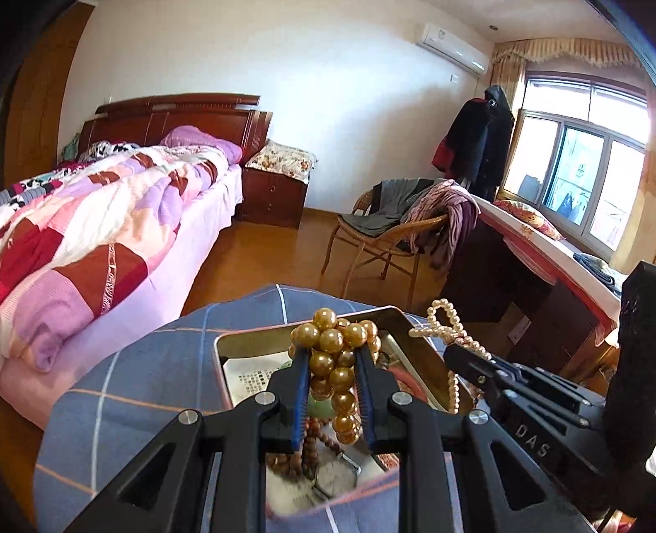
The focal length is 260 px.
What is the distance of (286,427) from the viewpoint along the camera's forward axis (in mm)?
61

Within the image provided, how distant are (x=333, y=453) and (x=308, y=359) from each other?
0.403ft

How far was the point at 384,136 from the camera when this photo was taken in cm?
215.3

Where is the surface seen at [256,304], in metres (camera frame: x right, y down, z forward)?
(-0.085, 0.045, 0.295)

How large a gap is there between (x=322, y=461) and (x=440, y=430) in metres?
0.138

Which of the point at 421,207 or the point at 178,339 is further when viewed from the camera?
the point at 421,207

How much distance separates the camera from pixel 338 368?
0.102 metres

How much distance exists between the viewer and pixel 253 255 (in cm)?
160.5

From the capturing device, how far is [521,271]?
119.1 centimetres

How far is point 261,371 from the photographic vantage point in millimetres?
217

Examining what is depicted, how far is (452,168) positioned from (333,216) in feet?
4.036

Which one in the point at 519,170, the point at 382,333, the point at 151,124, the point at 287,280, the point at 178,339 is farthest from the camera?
the point at 519,170

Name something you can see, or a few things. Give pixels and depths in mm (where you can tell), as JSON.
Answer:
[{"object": "blue checked cloth", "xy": [133, 379], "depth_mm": 158}, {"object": "bunched gold bead necklace", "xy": [335, 362]}, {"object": "open metal tin", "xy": [222, 357]}, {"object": "blurred watch", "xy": [335, 478], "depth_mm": 133}]

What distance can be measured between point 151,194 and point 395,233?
928 mm

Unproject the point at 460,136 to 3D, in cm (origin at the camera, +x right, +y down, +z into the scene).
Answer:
(110.8, -111.8, 175.1)

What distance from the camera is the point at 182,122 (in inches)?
64.83

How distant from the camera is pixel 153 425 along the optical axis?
13.6cm

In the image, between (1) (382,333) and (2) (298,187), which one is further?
(2) (298,187)
